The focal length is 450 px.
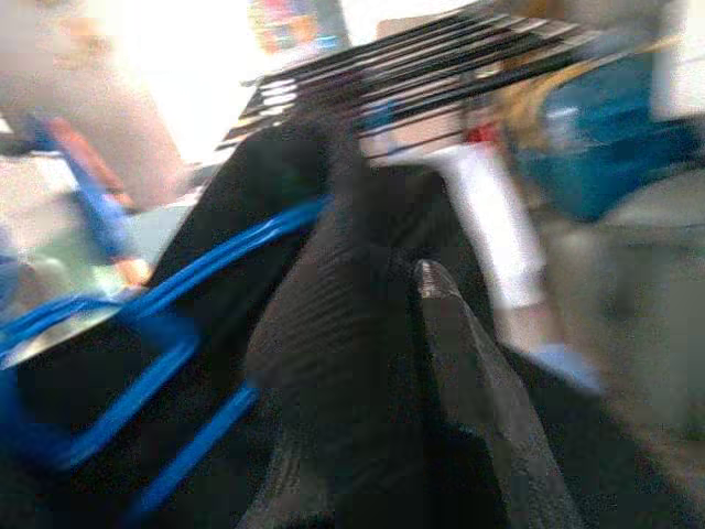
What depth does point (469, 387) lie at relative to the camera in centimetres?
6.2

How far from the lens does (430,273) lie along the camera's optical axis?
8.1 centimetres

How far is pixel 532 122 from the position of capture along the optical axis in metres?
0.995

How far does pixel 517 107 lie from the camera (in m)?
1.017

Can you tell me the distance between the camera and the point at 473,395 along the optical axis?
0.061m

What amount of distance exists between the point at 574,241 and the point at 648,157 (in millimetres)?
201

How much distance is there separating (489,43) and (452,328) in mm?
991

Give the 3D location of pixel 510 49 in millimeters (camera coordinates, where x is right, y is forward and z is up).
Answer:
(315, 874, 422)

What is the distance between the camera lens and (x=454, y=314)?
7.1cm

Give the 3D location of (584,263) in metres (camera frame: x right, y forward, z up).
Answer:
(0.460, 0.873, -0.005)

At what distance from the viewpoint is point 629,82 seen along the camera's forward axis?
829mm

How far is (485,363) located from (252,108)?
2.698ft

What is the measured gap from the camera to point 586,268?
87.0 centimetres

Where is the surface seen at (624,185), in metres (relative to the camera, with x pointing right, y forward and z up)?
(0.509, 0.823, 0.142)

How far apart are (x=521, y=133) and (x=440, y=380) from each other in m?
1.068

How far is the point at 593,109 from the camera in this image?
82.3cm
